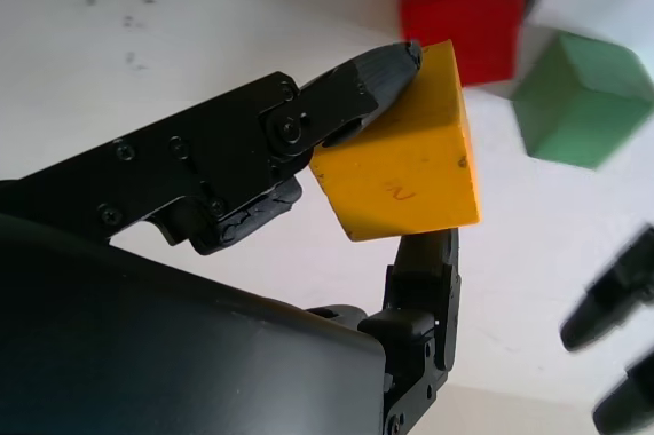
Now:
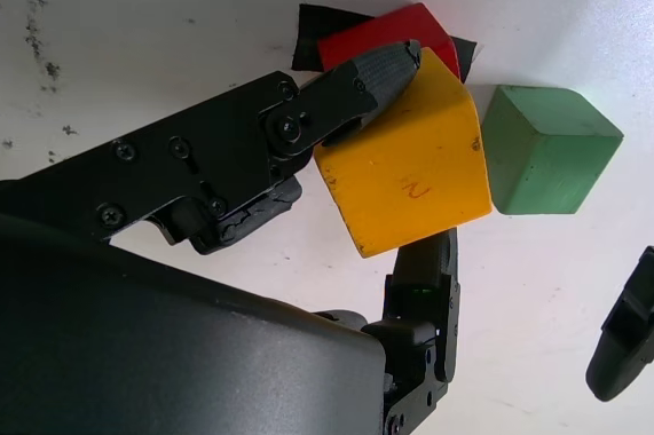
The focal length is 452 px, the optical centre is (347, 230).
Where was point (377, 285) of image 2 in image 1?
hidden
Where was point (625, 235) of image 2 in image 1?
[641, 202]
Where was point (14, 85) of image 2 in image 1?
out of view
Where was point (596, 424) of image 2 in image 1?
[566, 370]
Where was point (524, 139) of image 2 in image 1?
[568, 89]
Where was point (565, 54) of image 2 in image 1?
[631, 11]
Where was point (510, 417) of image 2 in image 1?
[490, 347]
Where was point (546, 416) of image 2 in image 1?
[523, 353]
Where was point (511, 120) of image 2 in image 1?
[561, 69]
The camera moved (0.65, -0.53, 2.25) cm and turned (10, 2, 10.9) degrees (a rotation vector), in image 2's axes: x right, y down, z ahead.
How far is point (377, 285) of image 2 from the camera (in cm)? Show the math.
Same point in image 1: hidden, so can't triangulate
Estimated depth ≈ 29.3 cm
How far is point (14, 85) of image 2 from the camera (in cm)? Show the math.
Same point in image 1: out of view, so can't triangulate
Estimated depth ≈ 17.9 cm
